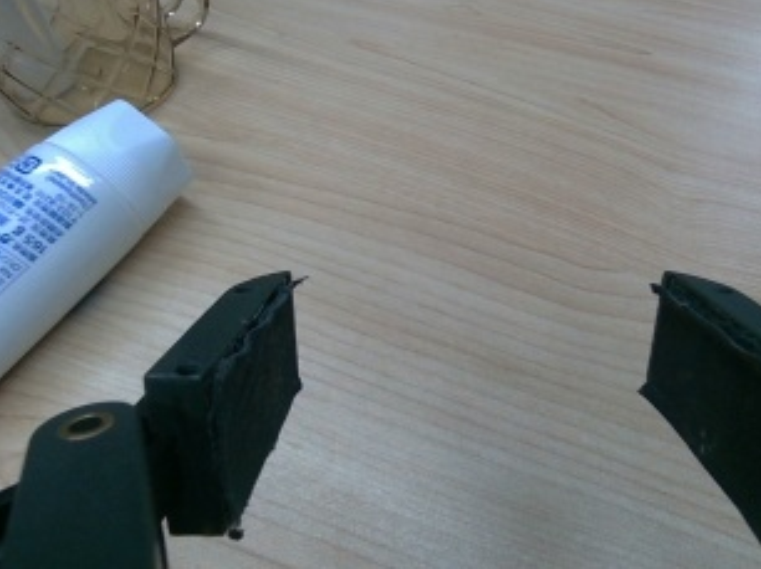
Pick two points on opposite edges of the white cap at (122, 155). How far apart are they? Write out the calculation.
Actual size ≈ 2.3 cm
Edge pixels: (102, 178), (152, 122)
Size in pixels = √((152 − 102)² + (178 − 122)²) = 75 px
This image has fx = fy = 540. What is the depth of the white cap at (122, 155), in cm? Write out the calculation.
Depth = focal length × actual size / size in pixels = 540 × 2.3 / 75 = 16.6 cm
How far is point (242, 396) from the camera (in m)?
0.072
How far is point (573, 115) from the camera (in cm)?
24.1
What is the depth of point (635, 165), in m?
0.222
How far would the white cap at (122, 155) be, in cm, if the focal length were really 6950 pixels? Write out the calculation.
Depth = focal length × actual size / size in pixels = 6950 × 2.3 / 75 = 213.1 cm
